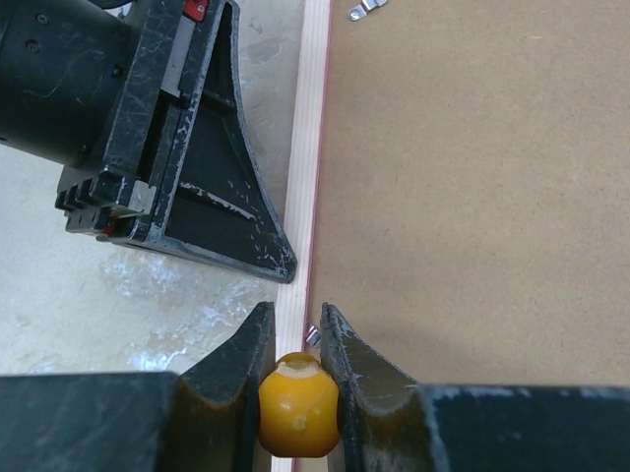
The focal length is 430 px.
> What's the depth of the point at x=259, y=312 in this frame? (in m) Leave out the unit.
0.131
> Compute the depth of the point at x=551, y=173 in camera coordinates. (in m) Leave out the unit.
0.206
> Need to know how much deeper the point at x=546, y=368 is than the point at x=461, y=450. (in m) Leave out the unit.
0.164
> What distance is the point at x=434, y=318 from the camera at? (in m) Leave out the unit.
0.205
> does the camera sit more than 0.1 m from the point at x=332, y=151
yes
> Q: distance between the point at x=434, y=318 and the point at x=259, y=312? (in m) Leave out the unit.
0.106
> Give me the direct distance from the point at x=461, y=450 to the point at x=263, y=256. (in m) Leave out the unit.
0.165
